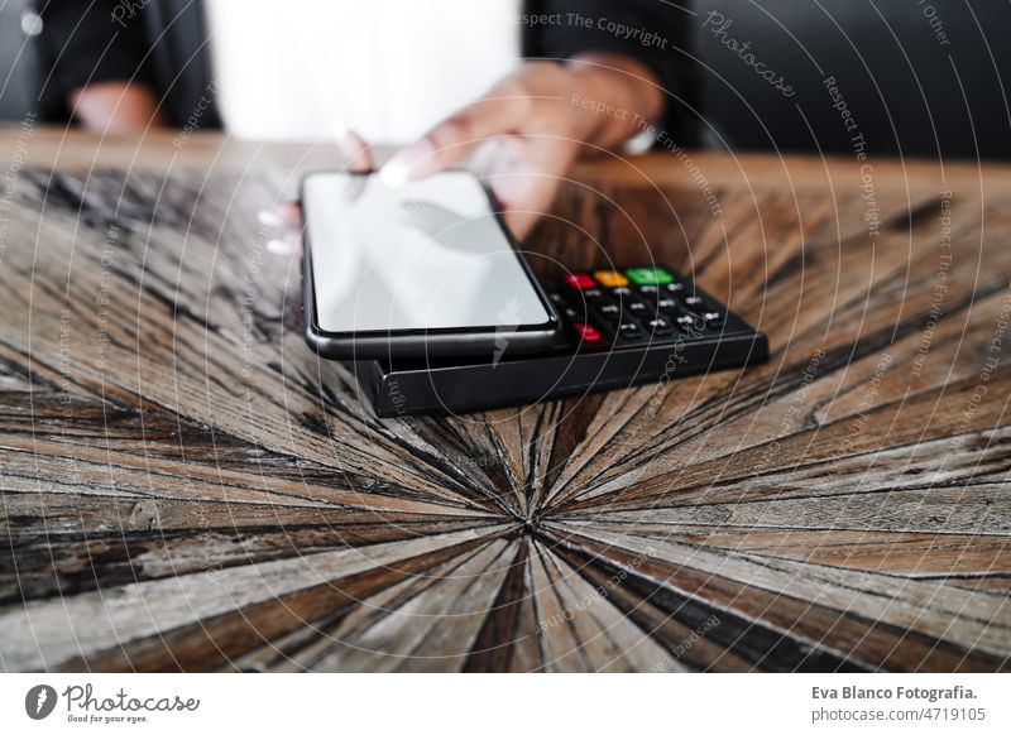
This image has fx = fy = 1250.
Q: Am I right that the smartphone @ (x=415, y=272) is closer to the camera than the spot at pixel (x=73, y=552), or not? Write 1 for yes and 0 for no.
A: 0
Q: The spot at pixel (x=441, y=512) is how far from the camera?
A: approximately 33.5cm
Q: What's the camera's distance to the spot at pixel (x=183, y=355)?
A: approximately 38.5cm
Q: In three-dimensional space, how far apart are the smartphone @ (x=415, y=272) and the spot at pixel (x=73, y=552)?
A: approximately 13.5cm
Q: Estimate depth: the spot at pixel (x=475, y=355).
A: approximately 36.3cm
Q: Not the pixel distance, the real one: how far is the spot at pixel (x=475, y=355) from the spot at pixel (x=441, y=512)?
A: approximately 5.2cm
